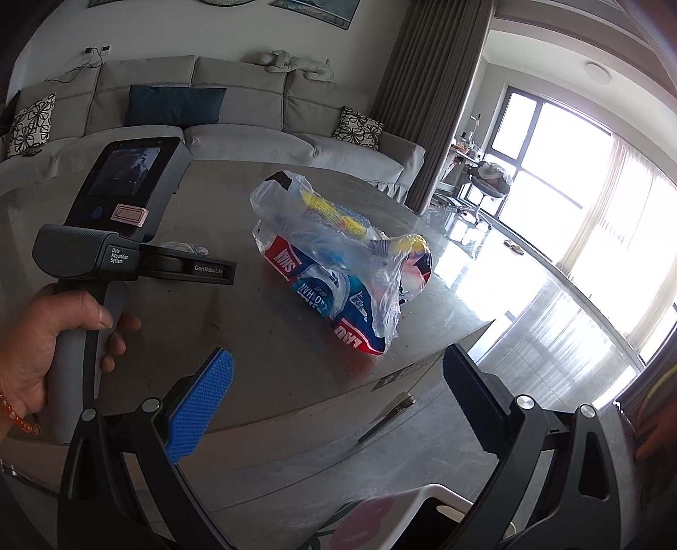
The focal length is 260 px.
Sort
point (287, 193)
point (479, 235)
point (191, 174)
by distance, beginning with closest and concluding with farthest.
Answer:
point (287, 193) → point (191, 174) → point (479, 235)

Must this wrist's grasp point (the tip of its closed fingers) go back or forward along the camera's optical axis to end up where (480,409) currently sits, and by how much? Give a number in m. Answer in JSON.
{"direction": "back", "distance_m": 0.057}

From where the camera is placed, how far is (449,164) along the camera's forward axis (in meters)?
3.12

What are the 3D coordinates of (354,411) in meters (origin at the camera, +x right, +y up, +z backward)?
(0.019, -0.154, -0.274)

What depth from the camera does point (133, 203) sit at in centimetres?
11.5

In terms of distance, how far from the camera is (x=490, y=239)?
2.56m

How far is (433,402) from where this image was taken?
69.2 cm

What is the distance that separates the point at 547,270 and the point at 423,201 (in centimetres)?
211.2

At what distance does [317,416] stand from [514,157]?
4.20 metres

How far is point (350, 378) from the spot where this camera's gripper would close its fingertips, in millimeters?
98

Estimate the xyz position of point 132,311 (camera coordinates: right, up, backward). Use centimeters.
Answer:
(-19.4, -3.1, -18.7)

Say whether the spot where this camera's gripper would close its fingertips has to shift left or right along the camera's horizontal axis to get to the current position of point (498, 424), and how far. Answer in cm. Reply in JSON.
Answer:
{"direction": "right", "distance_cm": 5.0}

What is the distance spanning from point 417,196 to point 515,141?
2413 mm

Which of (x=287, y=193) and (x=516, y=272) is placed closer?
(x=287, y=193)

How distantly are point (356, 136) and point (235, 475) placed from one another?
7.097 feet

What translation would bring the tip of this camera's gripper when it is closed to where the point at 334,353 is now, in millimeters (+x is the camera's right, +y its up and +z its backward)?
(-5, -33, -101)

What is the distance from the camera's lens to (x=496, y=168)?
2685 millimetres

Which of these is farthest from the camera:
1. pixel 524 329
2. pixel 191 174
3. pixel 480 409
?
pixel 524 329

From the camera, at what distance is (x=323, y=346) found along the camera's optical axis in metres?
0.23

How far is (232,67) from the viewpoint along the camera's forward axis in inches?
51.31

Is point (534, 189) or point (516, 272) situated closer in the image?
point (516, 272)

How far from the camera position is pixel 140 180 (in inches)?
4.78

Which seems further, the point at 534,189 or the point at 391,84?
the point at 534,189

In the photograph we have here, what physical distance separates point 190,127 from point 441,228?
2153 millimetres

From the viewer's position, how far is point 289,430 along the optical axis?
0.21 metres

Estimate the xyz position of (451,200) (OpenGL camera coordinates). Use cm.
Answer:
(150.7, 103.4, -313.4)

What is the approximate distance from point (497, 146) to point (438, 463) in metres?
4.17
